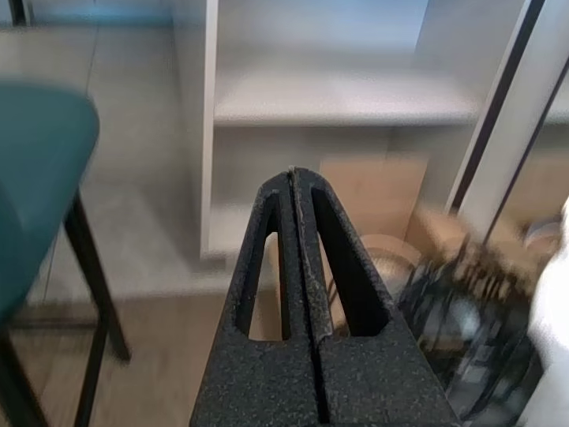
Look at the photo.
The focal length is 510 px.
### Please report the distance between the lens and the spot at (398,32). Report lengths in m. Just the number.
1.251

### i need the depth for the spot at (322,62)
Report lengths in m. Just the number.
1.151

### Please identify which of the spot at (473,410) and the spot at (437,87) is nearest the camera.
spot at (473,410)

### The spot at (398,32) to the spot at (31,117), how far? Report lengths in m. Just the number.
0.948

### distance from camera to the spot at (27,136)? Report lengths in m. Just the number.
0.546

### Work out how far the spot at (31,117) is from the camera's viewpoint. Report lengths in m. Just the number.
0.571

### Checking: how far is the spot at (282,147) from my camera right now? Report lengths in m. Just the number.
1.439

